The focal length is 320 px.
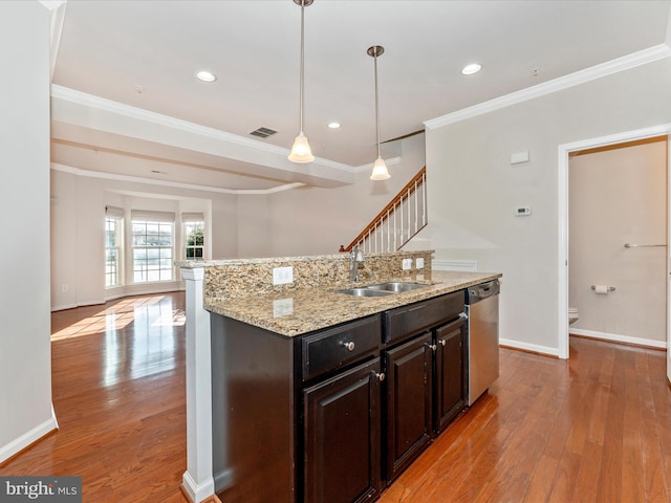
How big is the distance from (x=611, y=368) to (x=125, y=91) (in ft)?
18.1

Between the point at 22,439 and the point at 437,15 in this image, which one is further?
the point at 437,15

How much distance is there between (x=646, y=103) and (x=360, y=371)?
3.49 metres

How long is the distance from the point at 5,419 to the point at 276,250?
7.11 metres

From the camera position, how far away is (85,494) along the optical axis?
154cm

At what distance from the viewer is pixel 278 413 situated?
1.13 m

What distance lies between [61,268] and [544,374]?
303 inches

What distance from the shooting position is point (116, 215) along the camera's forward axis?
23.0ft

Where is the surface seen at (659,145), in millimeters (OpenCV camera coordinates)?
(3502, -1149, 3400)

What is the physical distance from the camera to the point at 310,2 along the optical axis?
2.14 metres

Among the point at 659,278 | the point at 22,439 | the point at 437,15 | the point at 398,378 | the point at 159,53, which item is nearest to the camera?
the point at 398,378

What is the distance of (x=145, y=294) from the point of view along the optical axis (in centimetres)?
764

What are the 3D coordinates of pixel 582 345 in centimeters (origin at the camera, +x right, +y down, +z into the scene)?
(283, 107, 361)

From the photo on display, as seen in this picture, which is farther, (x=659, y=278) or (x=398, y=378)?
(x=659, y=278)

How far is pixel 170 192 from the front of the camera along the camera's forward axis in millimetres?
7629

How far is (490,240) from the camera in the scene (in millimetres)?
3689

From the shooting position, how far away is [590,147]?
303 centimetres

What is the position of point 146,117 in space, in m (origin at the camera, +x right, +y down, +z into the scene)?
(-2.28, -1.61, 3.79)

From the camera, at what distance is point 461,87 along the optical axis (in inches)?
130

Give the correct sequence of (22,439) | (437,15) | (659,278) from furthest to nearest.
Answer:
(659,278)
(437,15)
(22,439)

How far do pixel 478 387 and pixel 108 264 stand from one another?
304 inches

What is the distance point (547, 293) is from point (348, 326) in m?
2.98

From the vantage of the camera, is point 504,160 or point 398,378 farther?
point 504,160
